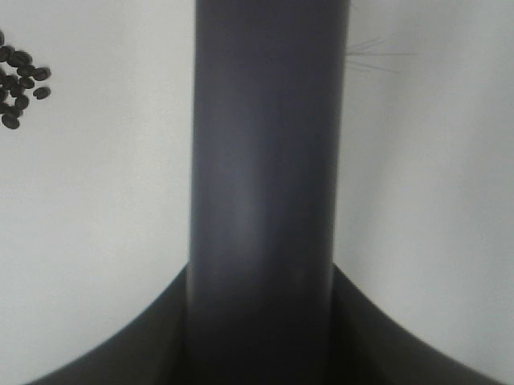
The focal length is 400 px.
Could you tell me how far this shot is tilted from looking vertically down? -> 16 degrees.
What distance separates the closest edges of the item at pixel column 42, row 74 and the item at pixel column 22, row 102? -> 13 mm.
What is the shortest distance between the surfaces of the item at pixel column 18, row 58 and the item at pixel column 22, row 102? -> 18 mm.
